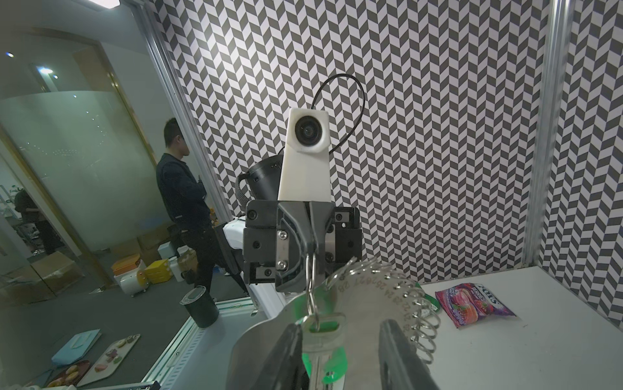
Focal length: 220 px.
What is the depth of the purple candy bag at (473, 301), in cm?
66.5
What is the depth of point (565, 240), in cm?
59.5
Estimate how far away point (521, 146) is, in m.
0.609
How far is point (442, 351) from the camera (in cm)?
54.3
